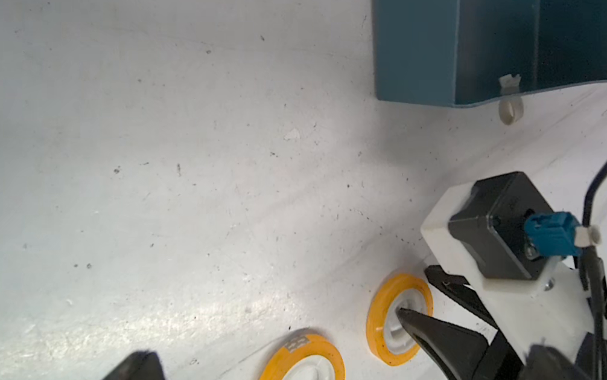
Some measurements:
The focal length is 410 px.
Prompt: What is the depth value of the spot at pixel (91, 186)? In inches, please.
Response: 6.6

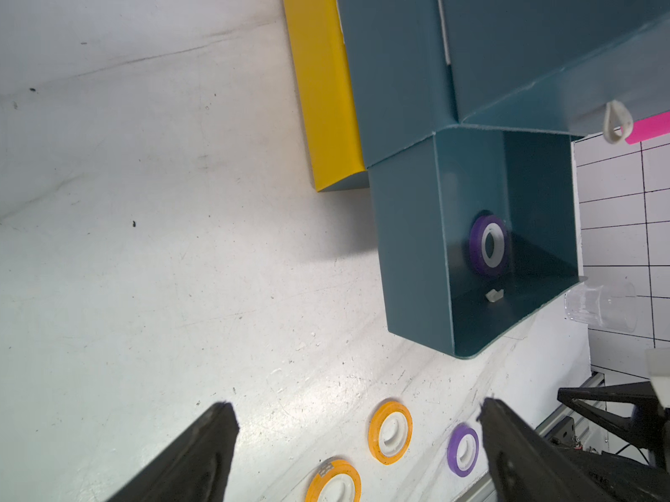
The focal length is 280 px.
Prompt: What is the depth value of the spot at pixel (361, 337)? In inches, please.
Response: 11.1

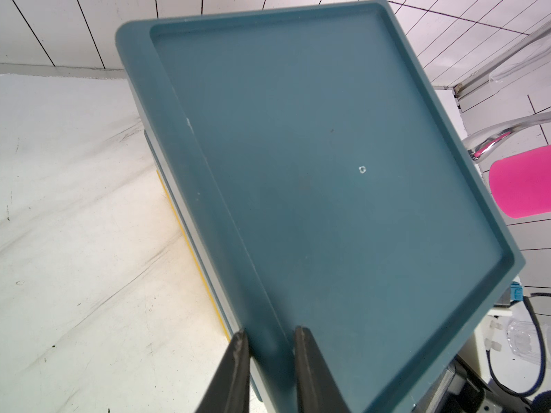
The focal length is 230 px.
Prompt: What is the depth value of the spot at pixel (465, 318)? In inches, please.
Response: 5.3

